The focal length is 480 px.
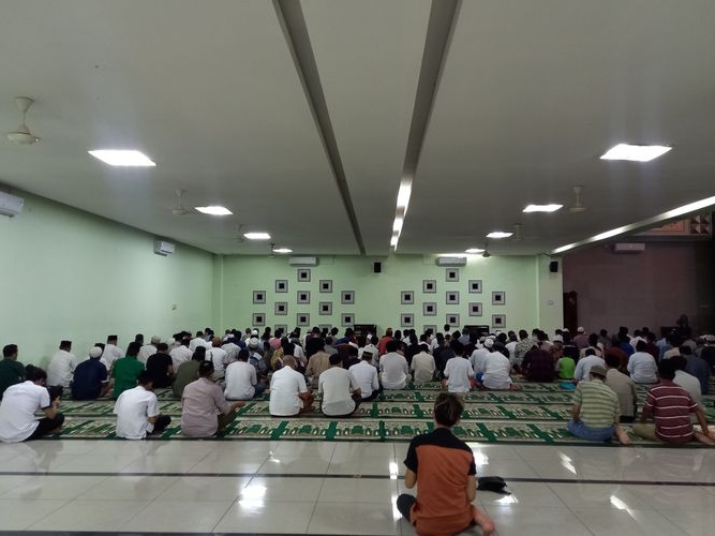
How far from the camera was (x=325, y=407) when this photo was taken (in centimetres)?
672

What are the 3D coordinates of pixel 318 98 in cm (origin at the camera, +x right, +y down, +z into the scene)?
(-38, -167, 474)

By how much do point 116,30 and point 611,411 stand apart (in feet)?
19.9

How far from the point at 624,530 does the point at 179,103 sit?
5036mm

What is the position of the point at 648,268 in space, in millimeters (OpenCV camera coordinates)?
(10653, 19, 17611)

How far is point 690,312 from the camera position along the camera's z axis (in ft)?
57.0

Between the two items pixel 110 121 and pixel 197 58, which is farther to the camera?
pixel 110 121

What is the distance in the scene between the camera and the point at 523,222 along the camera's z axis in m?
10.7

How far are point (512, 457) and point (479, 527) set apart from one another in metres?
1.88

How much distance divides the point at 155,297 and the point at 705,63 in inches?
496

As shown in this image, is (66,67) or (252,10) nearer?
(252,10)

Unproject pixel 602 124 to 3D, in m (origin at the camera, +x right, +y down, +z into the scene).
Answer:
(2.52, -1.47, 4.93)

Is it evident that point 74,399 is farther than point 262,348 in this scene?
No

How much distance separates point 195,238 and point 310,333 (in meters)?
4.32

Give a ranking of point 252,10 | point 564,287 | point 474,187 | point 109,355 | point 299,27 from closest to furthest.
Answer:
point 252,10
point 299,27
point 474,187
point 109,355
point 564,287

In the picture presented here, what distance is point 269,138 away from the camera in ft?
17.8

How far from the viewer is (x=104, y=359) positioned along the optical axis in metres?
9.16

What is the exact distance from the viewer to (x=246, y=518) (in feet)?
12.0

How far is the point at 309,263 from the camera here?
56.8ft

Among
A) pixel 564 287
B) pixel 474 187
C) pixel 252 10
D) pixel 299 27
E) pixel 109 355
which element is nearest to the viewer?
pixel 252 10

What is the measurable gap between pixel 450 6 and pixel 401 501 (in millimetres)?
3606

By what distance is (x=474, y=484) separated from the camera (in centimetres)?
312

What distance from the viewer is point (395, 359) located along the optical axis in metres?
8.80
